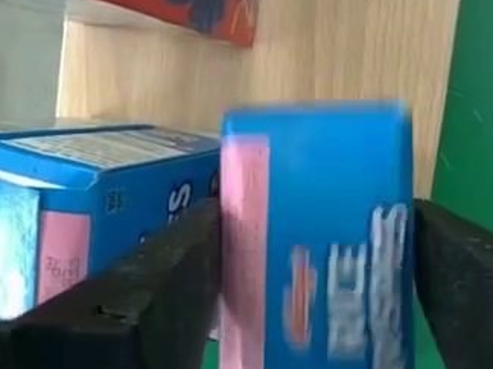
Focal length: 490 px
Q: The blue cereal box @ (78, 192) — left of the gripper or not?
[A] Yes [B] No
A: [A] Yes
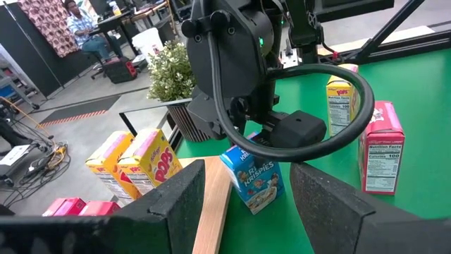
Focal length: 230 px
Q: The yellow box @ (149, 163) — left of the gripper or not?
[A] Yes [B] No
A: [A] Yes
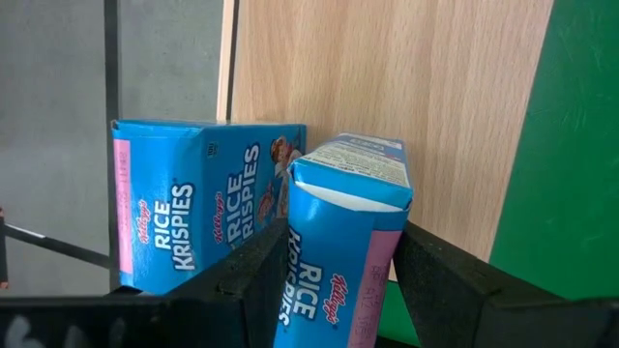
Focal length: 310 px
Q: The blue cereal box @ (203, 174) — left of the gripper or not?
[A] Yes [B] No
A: [A] Yes
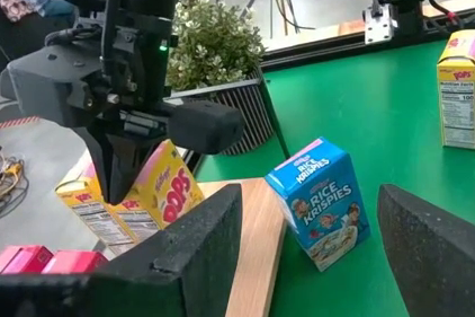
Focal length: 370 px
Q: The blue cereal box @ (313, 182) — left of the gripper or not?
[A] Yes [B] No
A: [B] No
